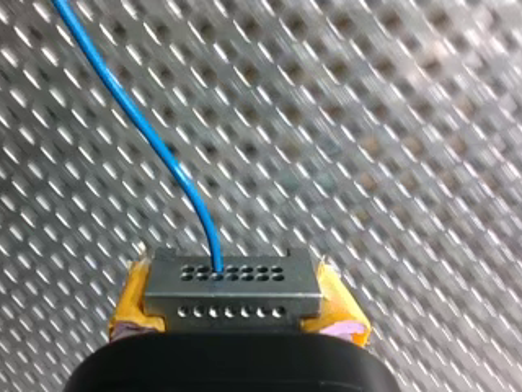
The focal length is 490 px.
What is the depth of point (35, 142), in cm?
25.3
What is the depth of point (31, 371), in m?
0.34
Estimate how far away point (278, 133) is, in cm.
24.0
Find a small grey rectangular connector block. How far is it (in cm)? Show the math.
Pixel: (258, 298)
Endpoints: (146, 289), (320, 291)
Size in pixels = sqrt((320 - 146)**2 + (291 - 289)**2) = 174 px
Real size ~ 4.1 cm
Distance from the camera = focal length * real size / size in pixels = 490 * 4.1 / 174 = 11.5 cm
